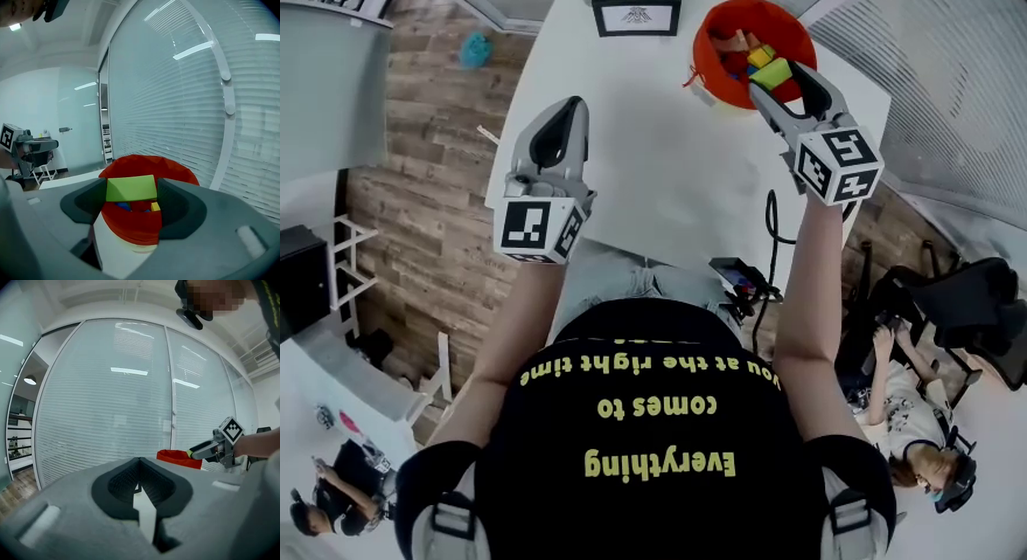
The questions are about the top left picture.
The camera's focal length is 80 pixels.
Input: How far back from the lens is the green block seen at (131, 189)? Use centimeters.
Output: About 9.1 centimeters
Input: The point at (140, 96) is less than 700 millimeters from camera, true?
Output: Yes
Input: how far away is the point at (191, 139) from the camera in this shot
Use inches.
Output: About 11.2 inches
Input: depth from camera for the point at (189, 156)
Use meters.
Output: About 0.297 meters
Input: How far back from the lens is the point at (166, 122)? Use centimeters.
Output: About 36.4 centimeters
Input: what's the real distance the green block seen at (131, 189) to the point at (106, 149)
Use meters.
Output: About 2.286 meters
